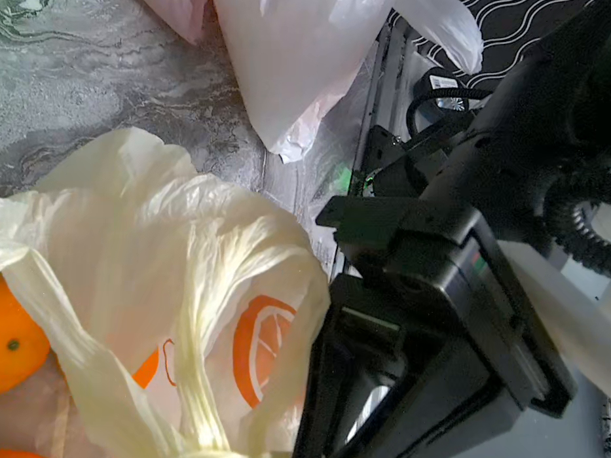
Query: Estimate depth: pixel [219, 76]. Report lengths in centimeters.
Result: 49
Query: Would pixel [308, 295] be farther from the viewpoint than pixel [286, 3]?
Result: No.
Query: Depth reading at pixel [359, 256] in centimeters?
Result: 18
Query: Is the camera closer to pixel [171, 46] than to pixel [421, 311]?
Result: No.
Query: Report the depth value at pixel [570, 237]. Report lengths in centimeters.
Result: 18
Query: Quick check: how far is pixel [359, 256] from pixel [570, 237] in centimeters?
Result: 7
